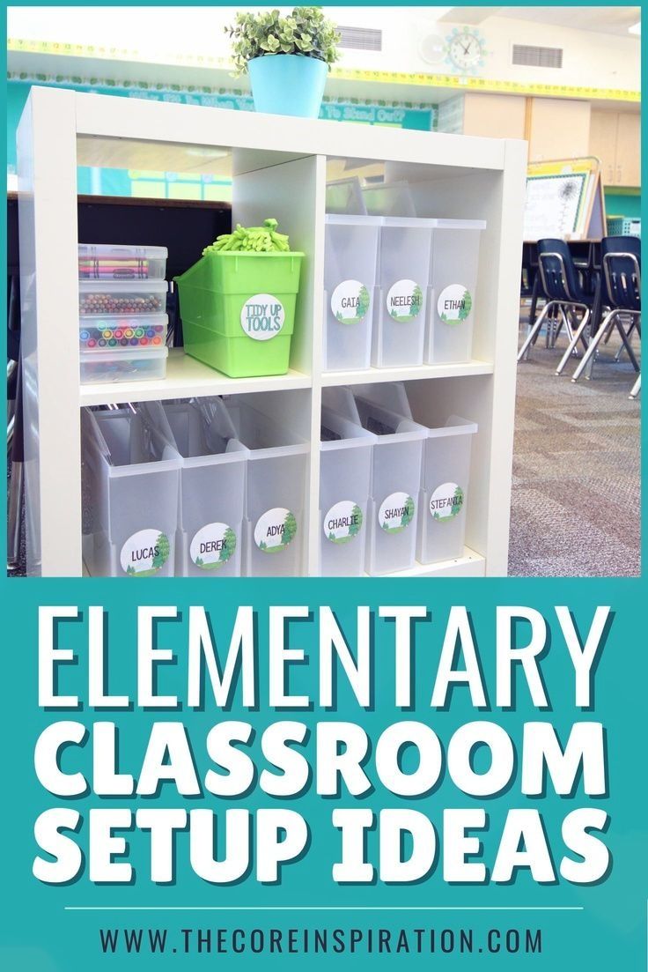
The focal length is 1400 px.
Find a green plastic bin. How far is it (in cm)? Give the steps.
Position in the image: (241, 311)
Opposite edges: (229, 376), (252, 253)
Size in the image = sqrt((252 - 229)^2 + (376 - 253)^2) = 125 px
Real size: about 19.4 cm
Depth = focal length * real size / size in the image = 1400 * 19.4 / 125 = 217.3 cm
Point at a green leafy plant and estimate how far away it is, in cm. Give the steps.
Position in the image: (283, 36)
Opposite edges: (229, 37), (339, 34)
Size in the image = sqrt((339 - 229)^2 + (37 - 34)^2) = 110 px
Real size: about 17.5 cm
Depth = focal length * real size / size in the image = 1400 * 17.5 / 110 = 222.7 cm
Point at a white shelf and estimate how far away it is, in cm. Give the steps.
Position in the image: (298, 206)
Opposite edges: (21, 261), (515, 322)
Size in the image = sqrt((515 - 21)^2 + (322 - 261)^2) = 498 px
Real size: about 77.2 cm
Depth = focal length * real size / size in the image = 1400 * 77.2 / 498 = 217.0 cm
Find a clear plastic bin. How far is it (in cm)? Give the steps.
Position in the image: (386, 477)
Opposite edges: (373, 385), (402, 569)
Size in the image = sqrt((402 - 373)^2 + (569 - 385)^2) = 186 px
Real size: about 31.8 cm
Depth = focal length * real size / size in the image = 1400 * 31.8 / 186 = 239.4 cm
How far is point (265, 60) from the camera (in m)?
2.214
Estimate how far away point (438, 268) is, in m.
2.342
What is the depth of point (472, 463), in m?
2.454
